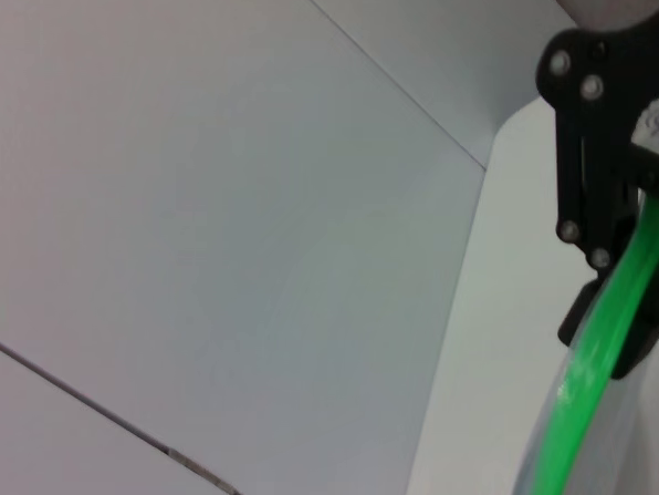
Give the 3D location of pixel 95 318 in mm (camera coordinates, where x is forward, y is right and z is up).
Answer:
(370, -128, -39)

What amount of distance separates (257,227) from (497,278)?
0.625 ft

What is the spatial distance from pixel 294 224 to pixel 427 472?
193 millimetres

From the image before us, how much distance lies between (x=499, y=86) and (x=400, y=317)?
31.5cm

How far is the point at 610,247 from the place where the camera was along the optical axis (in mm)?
148

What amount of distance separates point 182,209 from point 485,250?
258 mm

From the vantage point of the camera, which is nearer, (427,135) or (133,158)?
(133,158)

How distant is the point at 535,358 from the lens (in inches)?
16.67

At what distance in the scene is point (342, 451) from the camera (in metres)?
0.446

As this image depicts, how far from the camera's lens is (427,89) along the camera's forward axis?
635 mm

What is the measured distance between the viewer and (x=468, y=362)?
486 millimetres

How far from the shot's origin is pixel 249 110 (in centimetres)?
48.8

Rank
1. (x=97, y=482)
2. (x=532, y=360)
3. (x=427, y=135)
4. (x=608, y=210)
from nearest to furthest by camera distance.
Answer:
(x=608, y=210) → (x=97, y=482) → (x=532, y=360) → (x=427, y=135)

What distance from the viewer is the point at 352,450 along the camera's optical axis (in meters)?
0.451

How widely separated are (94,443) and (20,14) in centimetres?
25.1

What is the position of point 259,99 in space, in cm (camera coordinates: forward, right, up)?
(49.8, -5.2, 10.9)

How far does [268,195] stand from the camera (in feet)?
1.557

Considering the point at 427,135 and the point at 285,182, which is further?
the point at 427,135

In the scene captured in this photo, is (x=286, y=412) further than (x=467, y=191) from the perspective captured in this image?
No

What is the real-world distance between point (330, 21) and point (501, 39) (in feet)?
0.825

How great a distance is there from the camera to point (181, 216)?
42.4cm

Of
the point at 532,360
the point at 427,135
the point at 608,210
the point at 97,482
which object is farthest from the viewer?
the point at 427,135

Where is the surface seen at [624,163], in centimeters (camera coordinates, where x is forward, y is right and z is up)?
(14.0, 6.0, 1.7)
